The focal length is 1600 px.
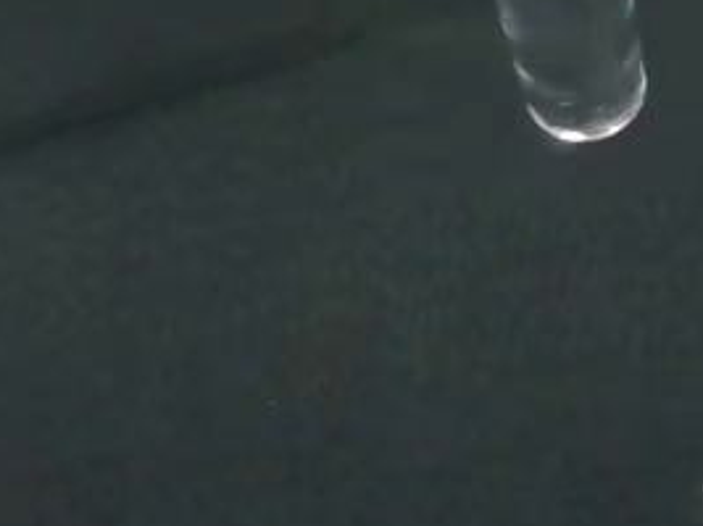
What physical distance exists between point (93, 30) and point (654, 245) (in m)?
0.234

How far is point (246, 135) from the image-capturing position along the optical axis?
518mm

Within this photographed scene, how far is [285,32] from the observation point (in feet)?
1.762

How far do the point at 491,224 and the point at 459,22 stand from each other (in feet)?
0.264

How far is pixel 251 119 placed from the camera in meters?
0.521

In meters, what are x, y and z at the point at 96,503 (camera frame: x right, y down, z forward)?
(-0.073, 0.069, 0.462)

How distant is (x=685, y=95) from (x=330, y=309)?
117 millimetres

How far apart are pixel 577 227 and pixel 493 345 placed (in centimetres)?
4.2

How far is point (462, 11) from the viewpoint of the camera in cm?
51.2

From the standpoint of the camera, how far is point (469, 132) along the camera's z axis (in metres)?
0.484

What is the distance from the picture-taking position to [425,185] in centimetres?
48.0

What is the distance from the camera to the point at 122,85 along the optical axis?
55.3cm

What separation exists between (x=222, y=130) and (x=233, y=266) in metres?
0.056

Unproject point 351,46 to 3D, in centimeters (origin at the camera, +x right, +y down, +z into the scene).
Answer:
(0.0, -7.1, 52.2)

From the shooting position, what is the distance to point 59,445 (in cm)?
47.8

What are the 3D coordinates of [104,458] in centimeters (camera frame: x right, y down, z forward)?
(-7.2, 5.7, 46.9)

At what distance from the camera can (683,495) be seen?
15.77 inches
